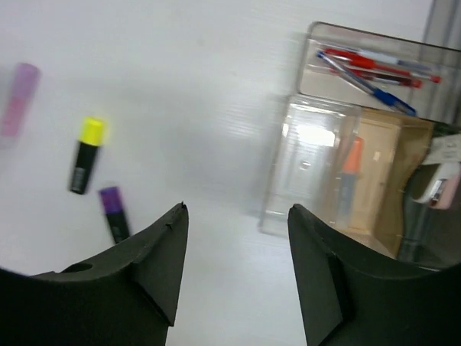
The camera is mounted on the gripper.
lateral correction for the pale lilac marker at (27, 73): left
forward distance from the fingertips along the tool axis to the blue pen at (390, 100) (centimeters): 22
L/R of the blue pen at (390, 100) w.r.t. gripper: right
